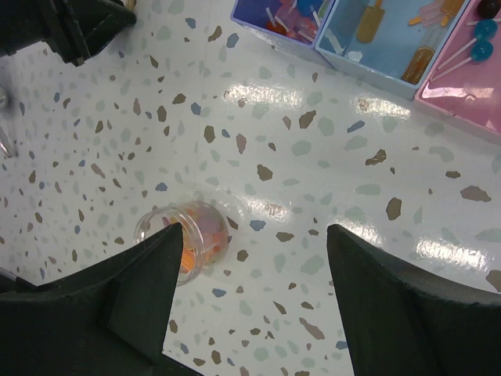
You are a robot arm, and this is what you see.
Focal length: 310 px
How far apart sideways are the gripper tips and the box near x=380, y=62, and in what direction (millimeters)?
104 right
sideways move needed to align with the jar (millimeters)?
53 left
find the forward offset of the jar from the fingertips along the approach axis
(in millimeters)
97
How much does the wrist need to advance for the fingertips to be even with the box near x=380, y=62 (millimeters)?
166
